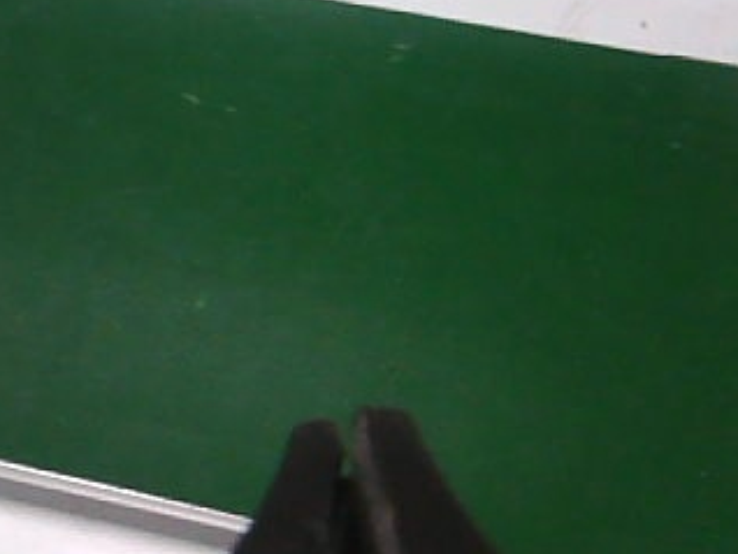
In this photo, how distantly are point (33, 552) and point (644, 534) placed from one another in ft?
0.578

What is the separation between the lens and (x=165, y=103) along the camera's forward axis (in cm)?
31.4

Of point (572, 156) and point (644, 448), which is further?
point (572, 156)

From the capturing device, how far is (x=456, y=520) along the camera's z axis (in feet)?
0.305

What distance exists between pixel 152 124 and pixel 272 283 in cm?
5.9

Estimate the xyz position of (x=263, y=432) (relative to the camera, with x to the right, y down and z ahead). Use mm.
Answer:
(-26, 38, 282)

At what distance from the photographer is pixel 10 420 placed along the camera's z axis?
0.284m

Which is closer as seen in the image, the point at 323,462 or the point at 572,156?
the point at 323,462

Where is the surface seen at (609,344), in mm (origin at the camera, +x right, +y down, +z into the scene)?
(60, 17, 289)

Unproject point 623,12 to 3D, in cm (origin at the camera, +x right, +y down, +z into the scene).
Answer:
(9.0, -9.4, 40.2)

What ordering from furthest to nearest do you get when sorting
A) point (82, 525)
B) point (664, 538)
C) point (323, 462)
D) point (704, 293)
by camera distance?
point (82, 525) > point (704, 293) > point (664, 538) > point (323, 462)

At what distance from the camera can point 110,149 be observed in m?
0.309

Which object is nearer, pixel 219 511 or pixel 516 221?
pixel 219 511

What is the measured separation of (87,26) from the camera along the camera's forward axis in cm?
32.2

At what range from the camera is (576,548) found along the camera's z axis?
0.892ft

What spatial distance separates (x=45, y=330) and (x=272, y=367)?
59 millimetres

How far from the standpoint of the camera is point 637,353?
0.288 metres

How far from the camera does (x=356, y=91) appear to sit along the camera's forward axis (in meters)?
0.314

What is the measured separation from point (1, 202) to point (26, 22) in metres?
0.057

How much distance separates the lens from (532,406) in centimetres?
28.4

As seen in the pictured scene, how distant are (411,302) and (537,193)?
1.78 inches

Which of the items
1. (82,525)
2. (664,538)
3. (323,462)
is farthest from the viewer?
(82,525)

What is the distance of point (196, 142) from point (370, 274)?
0.061m
